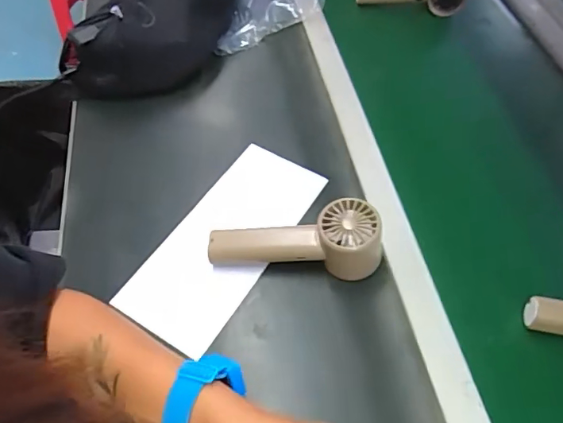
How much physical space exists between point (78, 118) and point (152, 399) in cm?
37.9

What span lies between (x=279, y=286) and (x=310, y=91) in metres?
0.254

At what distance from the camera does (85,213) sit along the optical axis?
1.670 feet

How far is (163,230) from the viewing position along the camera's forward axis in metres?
0.480

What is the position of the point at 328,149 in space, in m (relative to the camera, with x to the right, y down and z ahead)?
(0.052, -0.068, 0.511)

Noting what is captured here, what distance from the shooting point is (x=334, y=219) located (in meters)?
0.414

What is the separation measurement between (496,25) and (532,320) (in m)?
0.467

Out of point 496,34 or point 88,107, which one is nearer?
point 88,107

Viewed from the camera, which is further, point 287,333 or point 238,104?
point 238,104

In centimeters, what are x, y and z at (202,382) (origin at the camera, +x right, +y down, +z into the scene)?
(-4.8, 10.5, 30.1)

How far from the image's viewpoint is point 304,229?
1.420 ft

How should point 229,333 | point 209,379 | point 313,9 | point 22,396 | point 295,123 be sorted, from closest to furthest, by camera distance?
point 22,396, point 209,379, point 229,333, point 295,123, point 313,9

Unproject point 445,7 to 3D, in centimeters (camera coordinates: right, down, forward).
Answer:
(24.4, -30.4, 67.5)

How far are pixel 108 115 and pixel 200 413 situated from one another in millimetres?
399

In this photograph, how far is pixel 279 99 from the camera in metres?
0.573

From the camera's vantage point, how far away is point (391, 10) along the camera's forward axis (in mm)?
685

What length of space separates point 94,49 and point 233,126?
0.579ft

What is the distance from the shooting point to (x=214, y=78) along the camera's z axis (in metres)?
0.601

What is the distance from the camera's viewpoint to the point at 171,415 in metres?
0.303

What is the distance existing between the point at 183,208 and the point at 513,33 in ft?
1.763

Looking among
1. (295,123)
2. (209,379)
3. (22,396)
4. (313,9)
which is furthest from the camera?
(313,9)

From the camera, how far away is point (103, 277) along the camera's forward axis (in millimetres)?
453

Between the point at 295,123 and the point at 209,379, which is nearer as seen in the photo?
the point at 209,379
